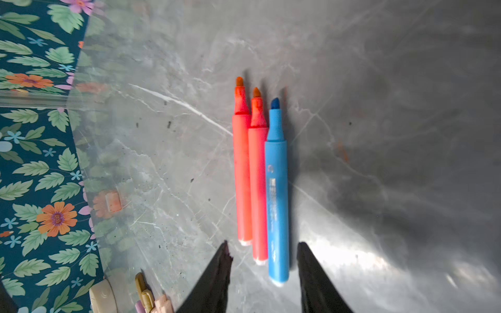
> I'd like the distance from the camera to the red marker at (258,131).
12.0 centimetres
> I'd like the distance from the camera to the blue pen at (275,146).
11.2 centimetres
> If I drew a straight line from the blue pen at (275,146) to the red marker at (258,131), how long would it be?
1.7 centimetres
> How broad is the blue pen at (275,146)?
1.4 centimetres
